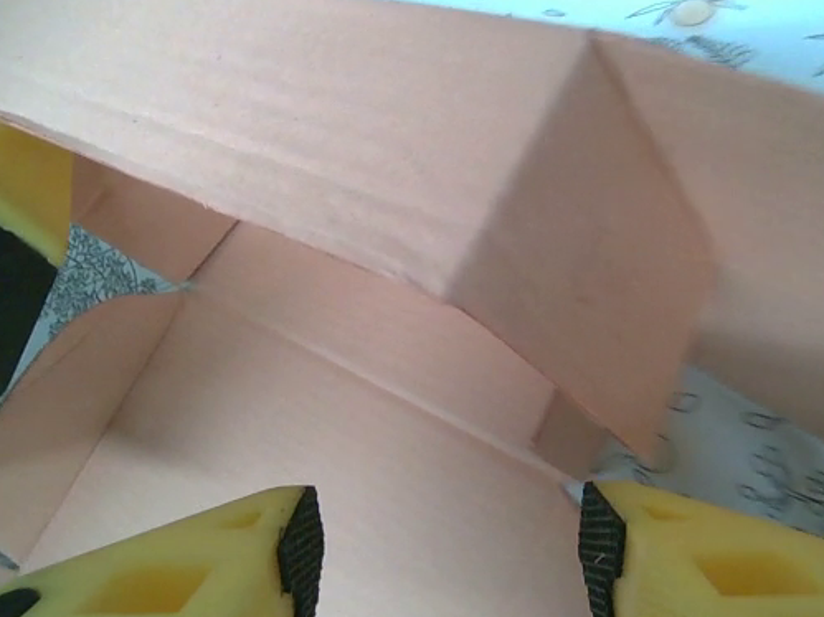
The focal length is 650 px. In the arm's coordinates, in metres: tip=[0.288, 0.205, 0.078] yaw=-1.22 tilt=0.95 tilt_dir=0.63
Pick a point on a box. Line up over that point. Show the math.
Box: at (459, 235)
Where the gripper would land: (556, 538)
Gap right in the image ~ 0.015 m (as if seen from straight overhead; perspective puts the point's pixel left of the landing spot)
Gap up in the image ~ 0.024 m
Image right, in the arm's axes = (cos(yaw), sin(yaw)) = (cos(-1.22), sin(-1.22)) = (0.344, -0.939)
Image up, in the arm's axes = (-sin(yaw), cos(yaw)) = (0.939, 0.344)
Move = gap right * image right + gap up * image up = 0.015 * (0.344, -0.939) + 0.024 * (0.939, 0.344) = (0.028, -0.006) m
Target = tip + move = (0.288, 0.205) + (0.028, -0.006) = (0.316, 0.199) m
Length of the move = sqrt(0.028**2 + (-0.006)**2) = 0.029 m
Lined up before the move (within 0.02 m)? 0.029 >= 0.02, so no
